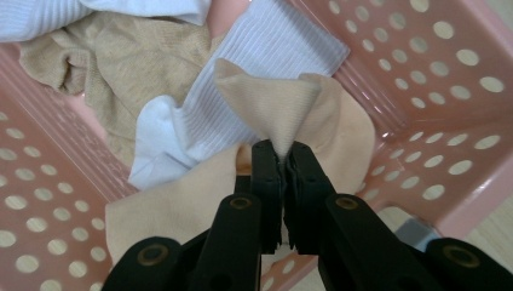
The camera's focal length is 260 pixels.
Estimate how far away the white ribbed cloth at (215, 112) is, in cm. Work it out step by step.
True size: about 15.0 cm
Endpoints: (139, 187), (309, 21)
Size in pixels = sqrt((309 - 139)^2 + (187 - 21)^2) = 238 px
Depth = focal length * true size / size in pixels = 260 * 15.0 / 238 = 16.4 cm
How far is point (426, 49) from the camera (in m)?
0.120
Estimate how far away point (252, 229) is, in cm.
6.2
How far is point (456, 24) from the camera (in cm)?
10.1
